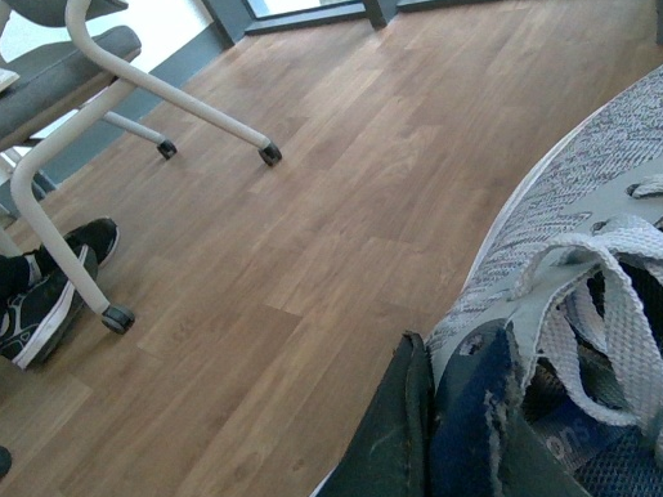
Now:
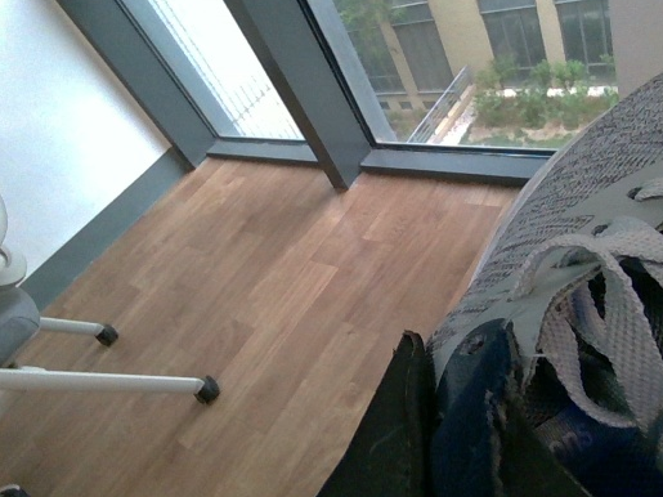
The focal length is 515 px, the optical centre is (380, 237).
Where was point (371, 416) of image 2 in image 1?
on the gripper
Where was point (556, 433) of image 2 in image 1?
moved
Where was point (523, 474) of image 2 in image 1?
on the gripper
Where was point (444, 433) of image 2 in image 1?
on the gripper
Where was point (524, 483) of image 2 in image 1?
on the gripper
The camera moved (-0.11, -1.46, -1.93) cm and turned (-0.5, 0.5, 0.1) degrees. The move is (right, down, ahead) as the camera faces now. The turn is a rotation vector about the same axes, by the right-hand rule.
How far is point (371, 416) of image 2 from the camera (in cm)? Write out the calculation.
In image 1: it moves with the camera, so can't triangulate
Depth by eye ≈ 7.4 cm
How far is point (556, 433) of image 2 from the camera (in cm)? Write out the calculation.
In image 1: it moved, so can't triangulate
Depth by eye ≈ 8.5 cm
